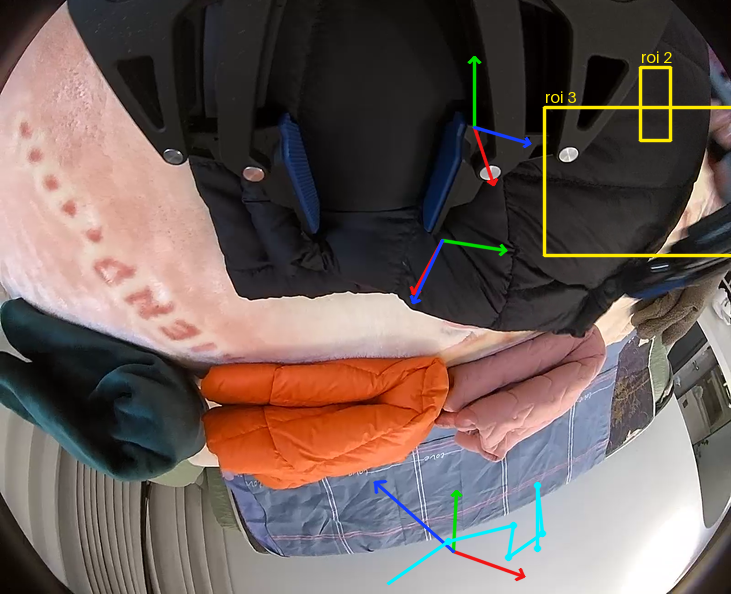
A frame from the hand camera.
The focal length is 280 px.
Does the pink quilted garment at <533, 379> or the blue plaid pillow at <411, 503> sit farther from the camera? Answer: The blue plaid pillow, I'd say.
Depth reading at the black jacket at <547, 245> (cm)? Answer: That's 11.2cm.
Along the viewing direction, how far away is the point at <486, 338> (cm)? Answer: Its depth is about 25.8cm.
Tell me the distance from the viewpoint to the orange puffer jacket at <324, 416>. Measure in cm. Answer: It's 20.9cm away.
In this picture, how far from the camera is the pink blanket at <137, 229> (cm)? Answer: The pink blanket at <137, 229> sits about 10.4cm away.
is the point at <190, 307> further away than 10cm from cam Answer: Yes.
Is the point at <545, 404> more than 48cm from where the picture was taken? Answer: No.
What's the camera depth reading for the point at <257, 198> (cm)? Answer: 10.0cm.
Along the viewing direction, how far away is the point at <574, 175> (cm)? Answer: Its depth is about 9.2cm.
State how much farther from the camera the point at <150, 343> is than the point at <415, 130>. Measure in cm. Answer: Roughly 8.8cm.
